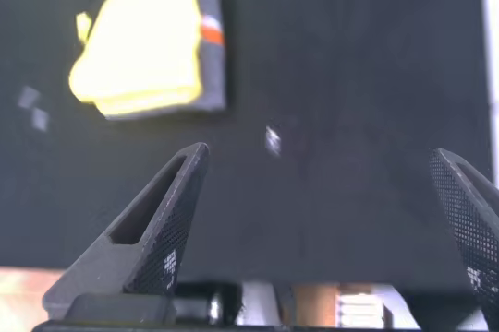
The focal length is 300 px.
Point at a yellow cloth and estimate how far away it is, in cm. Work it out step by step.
Position in the image: (134, 74)
Opposite edges: (79, 58), (196, 57)
Size in pixels = √((196 − 79)² + (58 − 57)²) = 117 px
True size ≈ 13.1 cm
Depth = focal length × true size ÷ size in pixels = 300 × 13.1 ÷ 117 = 33.6 cm
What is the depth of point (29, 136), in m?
0.394
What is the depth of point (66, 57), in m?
0.412
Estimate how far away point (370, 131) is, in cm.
39.5
